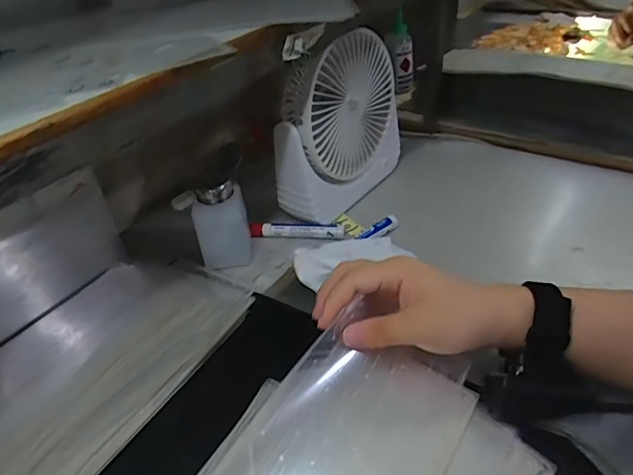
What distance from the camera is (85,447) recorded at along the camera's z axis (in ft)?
1.180

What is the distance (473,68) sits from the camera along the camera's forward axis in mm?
823

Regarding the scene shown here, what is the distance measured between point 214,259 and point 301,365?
22.5 cm

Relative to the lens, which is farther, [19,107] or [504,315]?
[504,315]

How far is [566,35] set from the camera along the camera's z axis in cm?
130.8

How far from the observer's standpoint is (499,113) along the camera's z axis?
30.74 inches

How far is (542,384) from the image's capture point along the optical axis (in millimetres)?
339

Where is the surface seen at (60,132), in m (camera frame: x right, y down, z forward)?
(-0.144, -0.059, 0.271)

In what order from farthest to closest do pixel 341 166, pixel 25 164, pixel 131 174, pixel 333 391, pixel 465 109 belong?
pixel 465 109 → pixel 131 174 → pixel 341 166 → pixel 333 391 → pixel 25 164

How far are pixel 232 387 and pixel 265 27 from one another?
42.3 centimetres

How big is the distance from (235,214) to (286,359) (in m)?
0.201

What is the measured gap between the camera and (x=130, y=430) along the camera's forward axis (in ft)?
1.243

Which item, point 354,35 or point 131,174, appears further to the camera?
point 131,174

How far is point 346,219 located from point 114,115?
1.172ft

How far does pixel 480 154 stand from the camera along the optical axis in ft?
2.378

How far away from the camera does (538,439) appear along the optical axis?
0.349 m

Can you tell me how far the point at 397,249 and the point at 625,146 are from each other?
0.400 meters

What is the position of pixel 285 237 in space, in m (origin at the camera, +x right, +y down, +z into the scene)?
(-0.038, 0.001, 0.586)

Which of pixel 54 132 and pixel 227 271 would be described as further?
pixel 227 271

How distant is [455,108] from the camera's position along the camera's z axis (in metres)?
0.810

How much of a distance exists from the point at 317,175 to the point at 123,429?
0.332 m

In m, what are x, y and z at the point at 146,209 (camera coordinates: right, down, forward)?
(-0.248, -0.040, 0.700)

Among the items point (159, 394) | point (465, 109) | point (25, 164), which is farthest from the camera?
point (465, 109)
